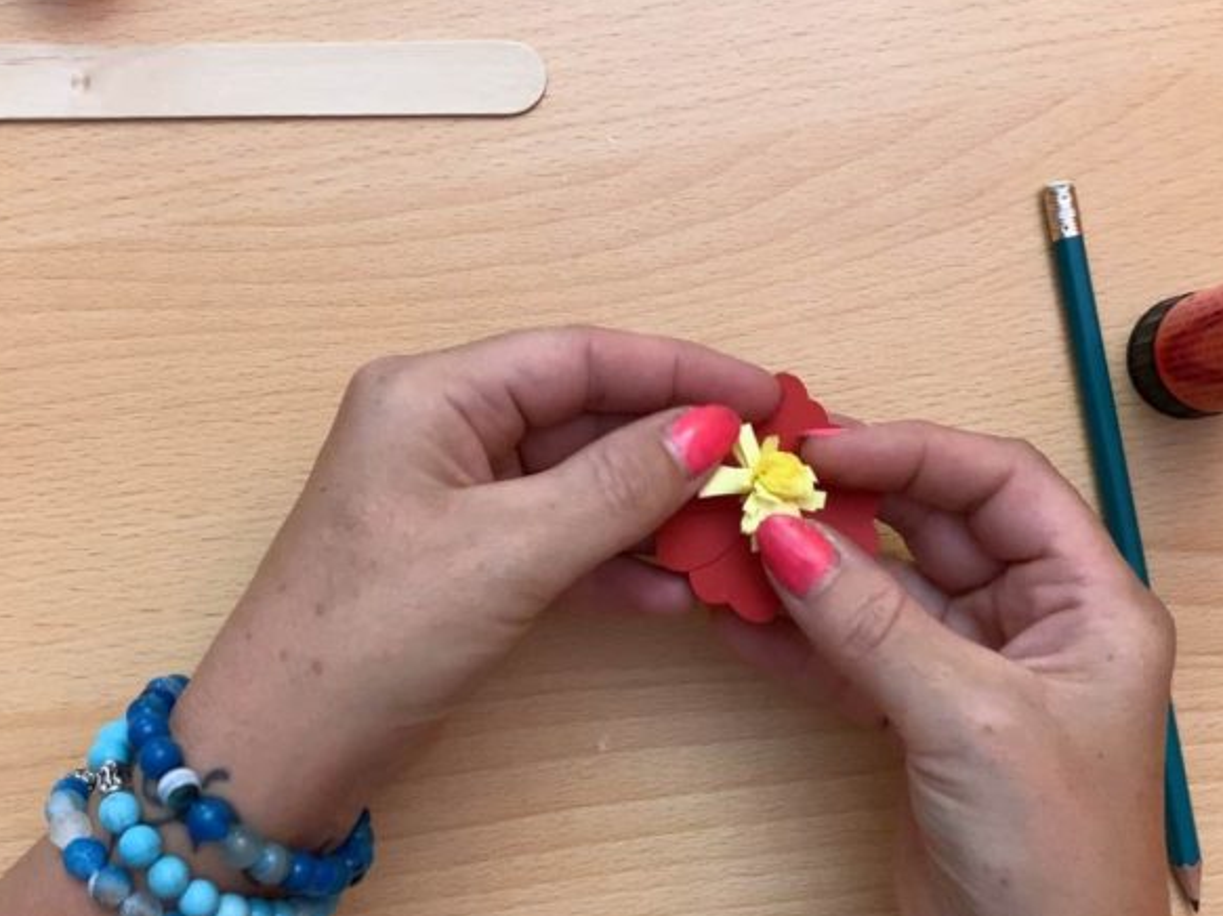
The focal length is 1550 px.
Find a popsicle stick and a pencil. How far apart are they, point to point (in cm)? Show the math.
Popsicle stick: at (236, 78), depth ~ 38.0 cm
Pencil: at (1116, 501), depth ~ 37.7 cm
Gap across the image ~ 23.8 cm
Depth gap = 38.0 - 37.7 = 0.3 cm
Straight-line distance = sqrt(gap across the image**2 + depth gap**2) = sqrt(23.8**2 + 0.3**2) = 23.8 cm
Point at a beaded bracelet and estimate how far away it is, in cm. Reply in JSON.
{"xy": [206, 822], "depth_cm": 31.2}
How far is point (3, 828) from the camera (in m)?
0.36
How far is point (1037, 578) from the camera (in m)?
0.35
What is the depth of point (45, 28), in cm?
38.1
